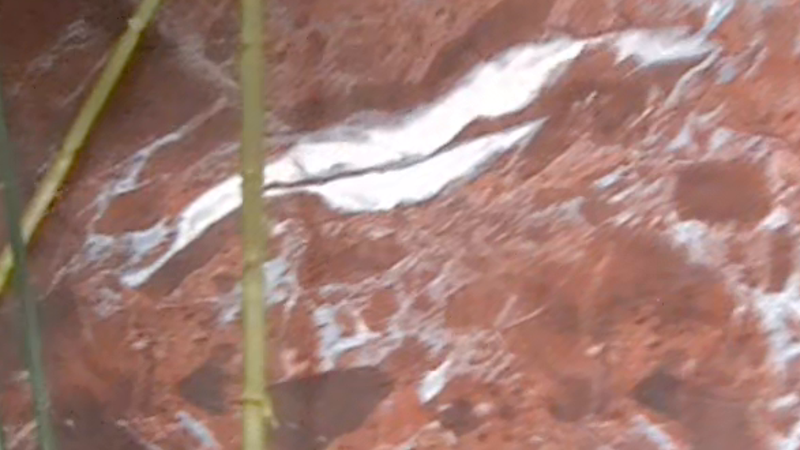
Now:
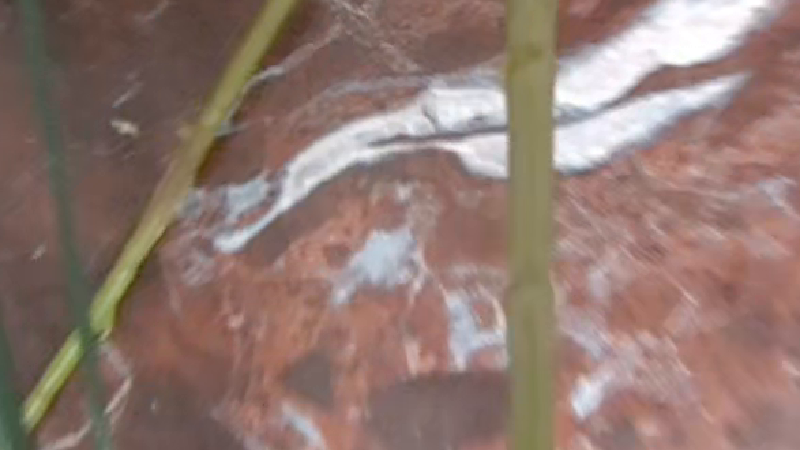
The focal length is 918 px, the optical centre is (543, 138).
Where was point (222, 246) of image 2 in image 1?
[128, 281]
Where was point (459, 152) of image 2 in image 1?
[323, 193]
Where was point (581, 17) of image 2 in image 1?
[415, 82]
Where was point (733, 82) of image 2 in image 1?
[534, 127]
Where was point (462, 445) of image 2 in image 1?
[332, 434]
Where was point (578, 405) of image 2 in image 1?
[425, 392]
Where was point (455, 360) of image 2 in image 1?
[324, 363]
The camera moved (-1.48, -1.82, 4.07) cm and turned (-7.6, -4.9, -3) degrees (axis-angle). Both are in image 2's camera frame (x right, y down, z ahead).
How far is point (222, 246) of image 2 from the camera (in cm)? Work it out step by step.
Same point in image 1: (128, 281)
Lens distortion: small, but non-square pixels can throw off triangulation
Estimated depth ≈ 14.8 cm
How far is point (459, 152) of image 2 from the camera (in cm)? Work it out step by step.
Same point in image 1: (323, 193)
Lens distortion: small
With the camera's turn undone = (323, 193) rotated by (7.6, 4.9, 3) degrees = (405, 62)
Parallax in y = 62 − 152 = -90 px
Pixels from centre = 62 − 138 = -76 px
Depth = (focal length × move down − pixels from centre × move ahead) ÷ parallax = (918 × (-1.82) − (-76) × 4.07) ÷ (-90) = (-1670.76 − (-309.32)) ÷ (-90) = -1361.44 ÷ (-90) = 15.1 cm
